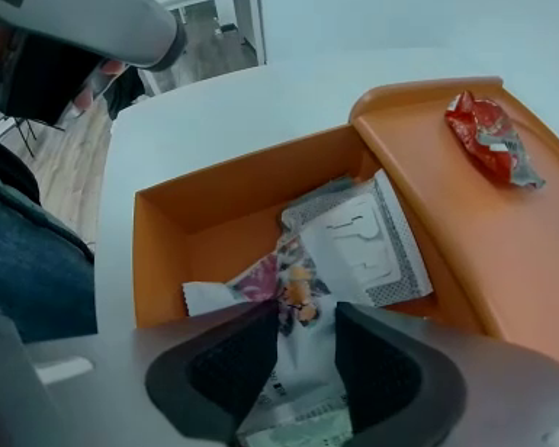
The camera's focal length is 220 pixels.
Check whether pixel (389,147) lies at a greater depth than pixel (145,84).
no
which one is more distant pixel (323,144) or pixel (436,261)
pixel (323,144)
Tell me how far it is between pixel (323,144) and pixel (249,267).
87 mm
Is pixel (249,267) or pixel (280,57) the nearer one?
pixel (249,267)
